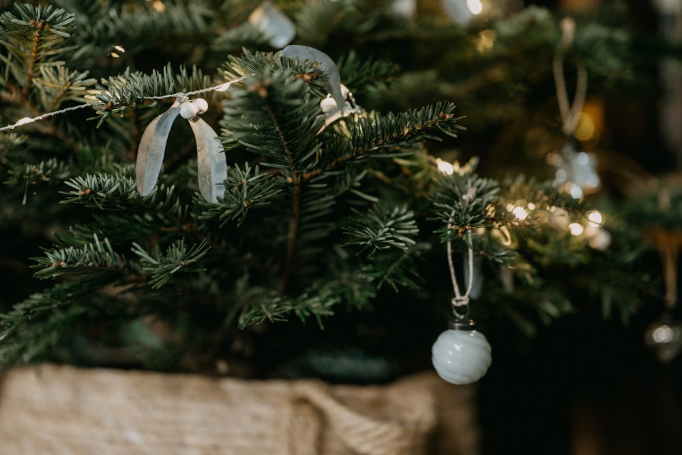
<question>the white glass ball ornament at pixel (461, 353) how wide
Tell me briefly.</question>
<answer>The white glass ball ornament at pixel (461, 353): about 4.4 cm.</answer>
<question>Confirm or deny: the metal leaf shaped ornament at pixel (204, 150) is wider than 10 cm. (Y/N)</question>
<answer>N.</answer>
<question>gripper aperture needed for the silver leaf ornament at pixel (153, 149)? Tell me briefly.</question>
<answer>The silver leaf ornament at pixel (153, 149): about 1.7 cm.</answer>
